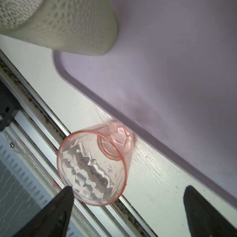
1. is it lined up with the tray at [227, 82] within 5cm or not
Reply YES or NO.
NO
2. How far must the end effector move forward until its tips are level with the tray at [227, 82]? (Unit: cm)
~8.8cm
